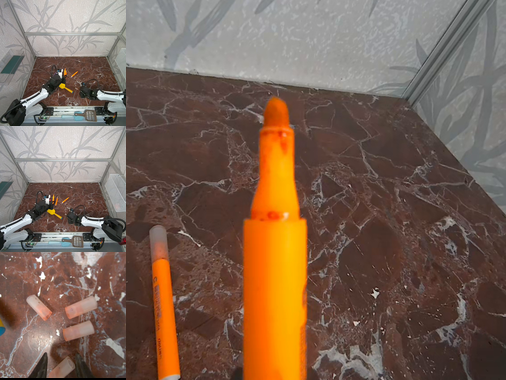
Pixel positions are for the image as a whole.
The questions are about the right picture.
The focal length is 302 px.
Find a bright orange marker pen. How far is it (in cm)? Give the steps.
Position in the image: (274, 291)
Endpoints: (243, 291), (305, 291)
Apparent size = 305 - 243 = 62 px
True size ≈ 1.4 cm
Distance from the camera = focal length · true size / apparent size = 302 · 1.4 / 62 = 6.8 cm
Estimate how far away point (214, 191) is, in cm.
36.1
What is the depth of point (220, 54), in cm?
52.2
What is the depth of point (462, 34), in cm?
67.4
